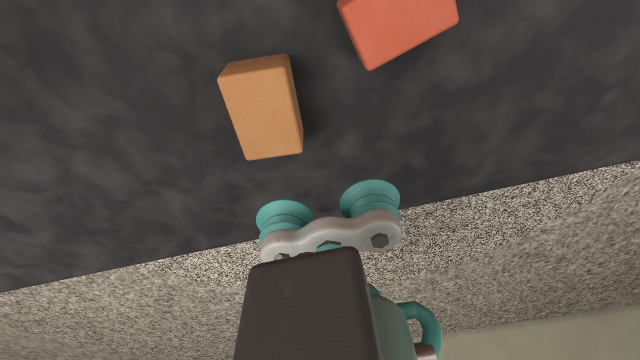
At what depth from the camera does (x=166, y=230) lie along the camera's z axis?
1.344 ft

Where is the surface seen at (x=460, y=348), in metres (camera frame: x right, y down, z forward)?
(1.179, 1.414, 2.325)

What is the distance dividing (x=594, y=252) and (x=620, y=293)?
75.0 centimetres

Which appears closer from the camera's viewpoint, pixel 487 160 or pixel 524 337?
pixel 487 160

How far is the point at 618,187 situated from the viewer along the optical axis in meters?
1.456

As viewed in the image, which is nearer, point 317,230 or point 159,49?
point 317,230

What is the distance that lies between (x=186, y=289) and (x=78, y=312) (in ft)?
2.867

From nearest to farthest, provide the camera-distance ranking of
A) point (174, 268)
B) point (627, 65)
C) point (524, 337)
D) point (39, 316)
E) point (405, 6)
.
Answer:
point (405, 6) → point (627, 65) → point (174, 268) → point (39, 316) → point (524, 337)

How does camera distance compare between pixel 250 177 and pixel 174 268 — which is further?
pixel 174 268

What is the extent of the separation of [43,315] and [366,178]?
2.810 metres

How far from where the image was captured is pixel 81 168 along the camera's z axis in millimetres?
338

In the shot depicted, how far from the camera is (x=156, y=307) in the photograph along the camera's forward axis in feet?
6.553

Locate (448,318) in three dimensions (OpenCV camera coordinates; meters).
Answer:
(1.055, 1.137, 2.276)

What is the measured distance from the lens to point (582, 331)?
7.242ft

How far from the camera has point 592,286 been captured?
6.746 ft

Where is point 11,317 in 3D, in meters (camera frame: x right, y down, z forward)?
(-2.230, 0.994, 2.003)

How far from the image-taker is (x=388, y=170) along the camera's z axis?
0.358 m

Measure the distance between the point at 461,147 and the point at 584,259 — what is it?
7.396 feet

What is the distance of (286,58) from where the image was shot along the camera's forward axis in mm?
253

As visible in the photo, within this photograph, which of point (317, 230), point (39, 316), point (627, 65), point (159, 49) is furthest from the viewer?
point (39, 316)

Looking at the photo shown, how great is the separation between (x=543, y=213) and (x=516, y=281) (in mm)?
695

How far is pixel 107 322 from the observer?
2.100 m

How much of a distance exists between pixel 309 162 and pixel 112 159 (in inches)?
9.29
